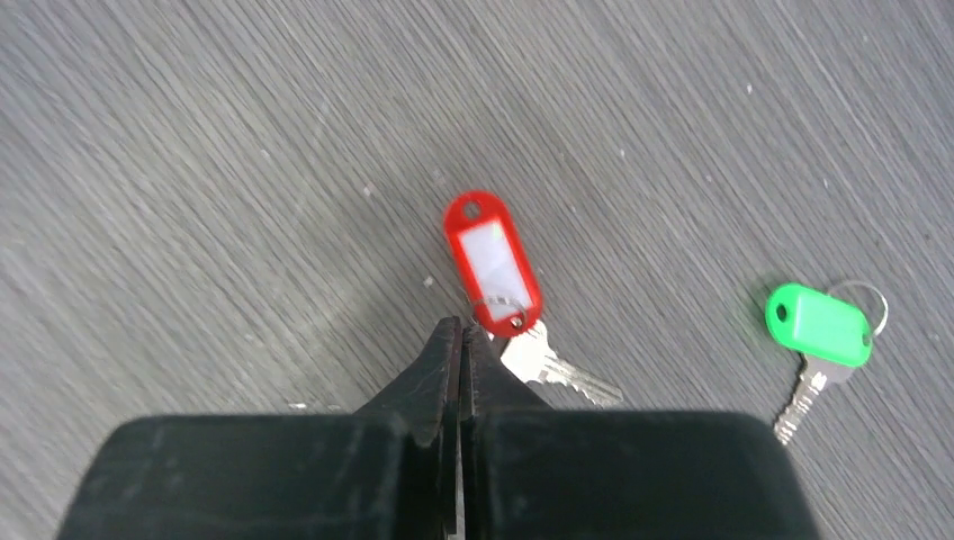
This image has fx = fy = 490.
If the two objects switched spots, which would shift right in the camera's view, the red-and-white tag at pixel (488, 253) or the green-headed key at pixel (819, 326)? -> The red-and-white tag
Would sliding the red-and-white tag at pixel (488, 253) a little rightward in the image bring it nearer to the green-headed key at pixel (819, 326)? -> Yes
